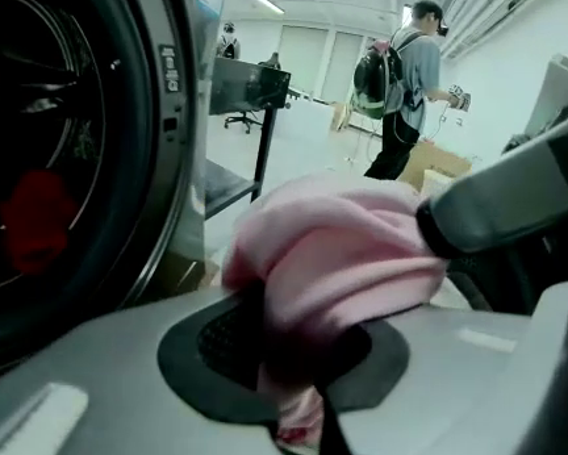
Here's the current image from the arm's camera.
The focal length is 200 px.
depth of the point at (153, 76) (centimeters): 14.3
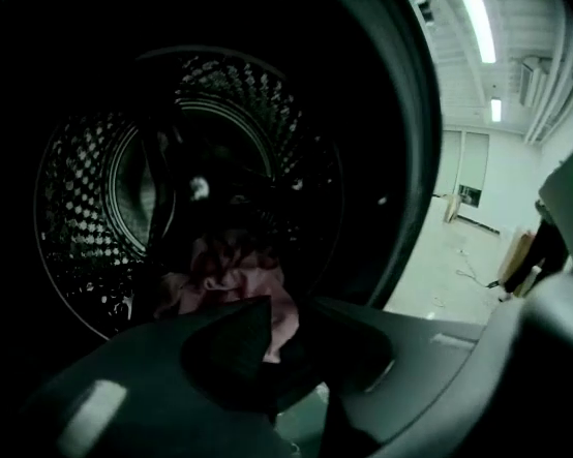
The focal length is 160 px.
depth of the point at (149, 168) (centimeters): 30.0
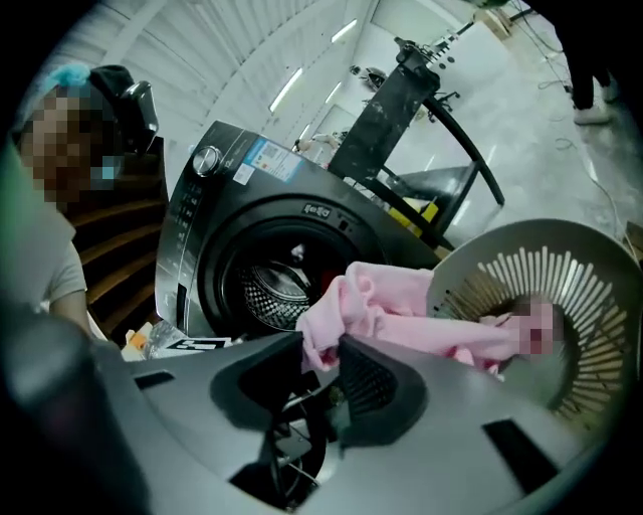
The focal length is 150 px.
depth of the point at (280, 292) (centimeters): 78.8
